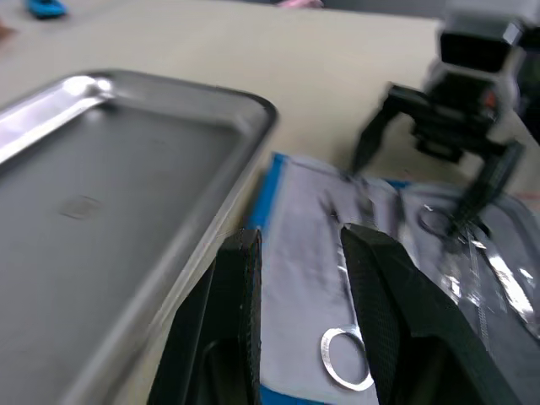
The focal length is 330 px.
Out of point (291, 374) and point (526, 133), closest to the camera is point (291, 374).
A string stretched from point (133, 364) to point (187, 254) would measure 0.065 m.
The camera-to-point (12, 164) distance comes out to 0.258 m.
